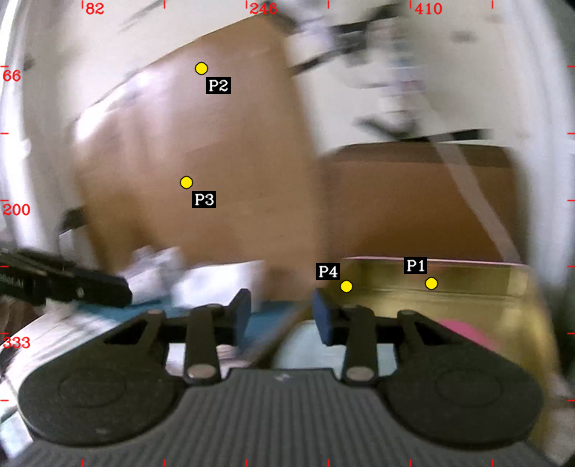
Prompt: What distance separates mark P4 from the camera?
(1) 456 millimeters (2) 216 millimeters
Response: (1)

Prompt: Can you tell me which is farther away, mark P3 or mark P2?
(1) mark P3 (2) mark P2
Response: (1)

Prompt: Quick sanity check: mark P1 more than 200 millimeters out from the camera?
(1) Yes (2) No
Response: (1)

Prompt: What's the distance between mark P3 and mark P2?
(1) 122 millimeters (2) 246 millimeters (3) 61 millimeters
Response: (2)

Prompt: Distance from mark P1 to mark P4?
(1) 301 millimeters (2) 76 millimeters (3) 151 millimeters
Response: (3)

